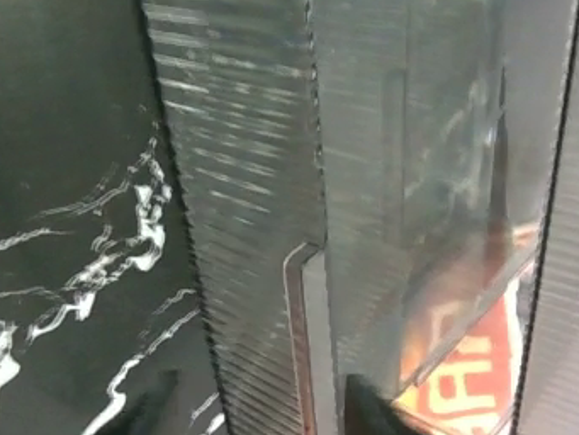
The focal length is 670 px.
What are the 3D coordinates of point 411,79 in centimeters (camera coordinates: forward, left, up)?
(33.7, -6.0, 6.7)

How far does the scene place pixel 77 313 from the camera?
0.219 metres

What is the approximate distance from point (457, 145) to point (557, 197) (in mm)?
179

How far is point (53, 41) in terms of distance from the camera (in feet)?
0.630

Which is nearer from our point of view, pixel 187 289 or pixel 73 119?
pixel 73 119

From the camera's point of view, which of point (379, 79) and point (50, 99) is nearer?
point (50, 99)

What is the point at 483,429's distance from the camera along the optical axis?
1.423ft

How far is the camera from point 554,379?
25.3 centimetres

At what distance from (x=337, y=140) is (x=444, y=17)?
9.6 cm

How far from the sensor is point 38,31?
0.616ft

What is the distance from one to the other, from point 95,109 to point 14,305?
0.065 metres

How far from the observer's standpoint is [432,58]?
13.66 inches

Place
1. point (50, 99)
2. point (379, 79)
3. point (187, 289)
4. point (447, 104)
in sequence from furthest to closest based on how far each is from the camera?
point (447, 104), point (379, 79), point (187, 289), point (50, 99)

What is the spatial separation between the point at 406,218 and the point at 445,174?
0.138 feet

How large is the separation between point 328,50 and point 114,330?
0.463ft

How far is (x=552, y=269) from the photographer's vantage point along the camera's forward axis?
0.762 feet

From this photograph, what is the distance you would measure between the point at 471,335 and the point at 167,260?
0.245m

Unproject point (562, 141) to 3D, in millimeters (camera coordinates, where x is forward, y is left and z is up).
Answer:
(210, -84, 23)

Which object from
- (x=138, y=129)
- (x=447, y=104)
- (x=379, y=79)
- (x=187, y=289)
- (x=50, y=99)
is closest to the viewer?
(x=50, y=99)

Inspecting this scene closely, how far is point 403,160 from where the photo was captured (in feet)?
1.158

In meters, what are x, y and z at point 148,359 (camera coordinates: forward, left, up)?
(0.251, 0.054, -0.055)

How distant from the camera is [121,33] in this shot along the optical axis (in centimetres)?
20.9

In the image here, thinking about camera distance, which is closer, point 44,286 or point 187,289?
point 44,286
